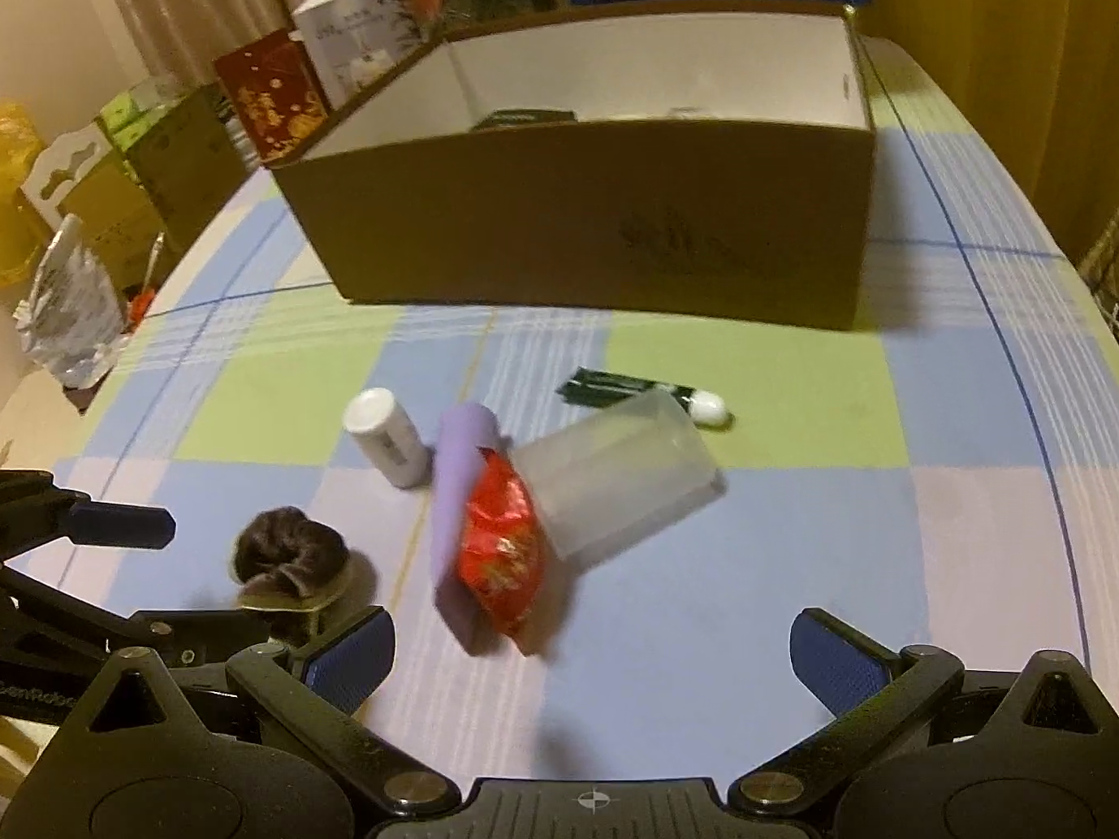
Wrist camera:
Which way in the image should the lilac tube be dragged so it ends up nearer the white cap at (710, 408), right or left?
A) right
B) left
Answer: A)
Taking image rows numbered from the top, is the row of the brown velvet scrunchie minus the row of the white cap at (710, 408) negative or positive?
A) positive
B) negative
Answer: A)
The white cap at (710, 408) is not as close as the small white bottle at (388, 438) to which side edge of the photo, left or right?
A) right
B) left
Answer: B)
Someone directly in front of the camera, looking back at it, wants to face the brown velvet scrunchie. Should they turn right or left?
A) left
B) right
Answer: B)
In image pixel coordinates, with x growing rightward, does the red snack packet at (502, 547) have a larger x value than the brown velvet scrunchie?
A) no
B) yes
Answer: B)
